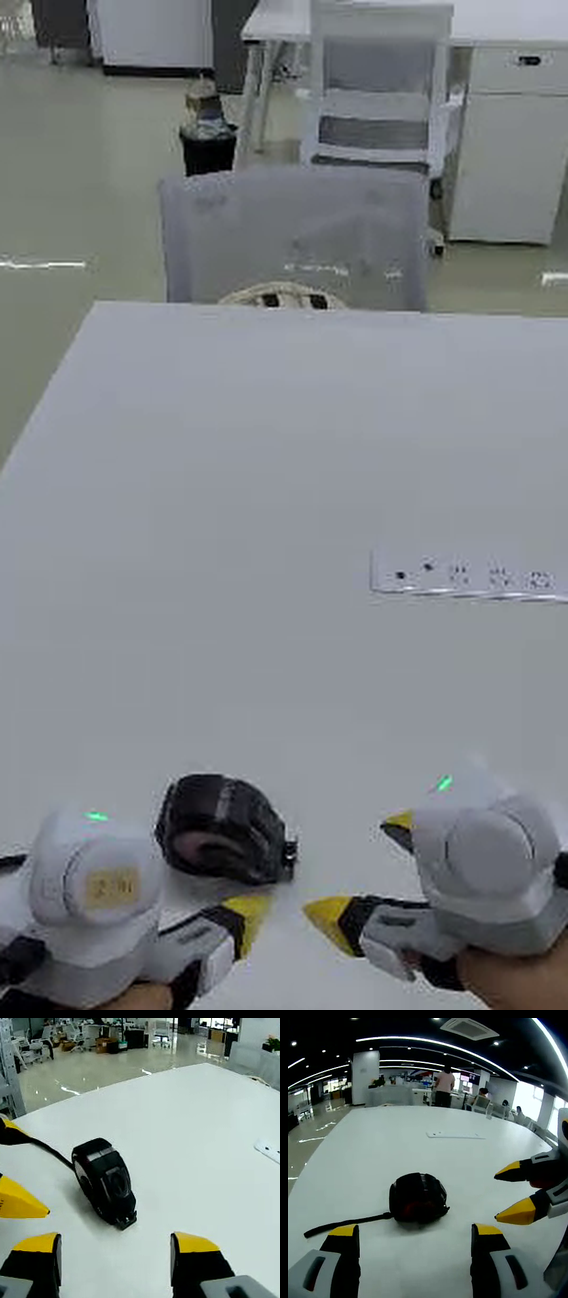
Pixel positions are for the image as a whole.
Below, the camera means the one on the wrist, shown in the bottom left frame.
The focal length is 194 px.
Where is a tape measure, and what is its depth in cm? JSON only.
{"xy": [107, 1180], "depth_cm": 20.2}
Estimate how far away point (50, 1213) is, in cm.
23.9
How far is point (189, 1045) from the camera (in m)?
4.722
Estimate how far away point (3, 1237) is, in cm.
20.2
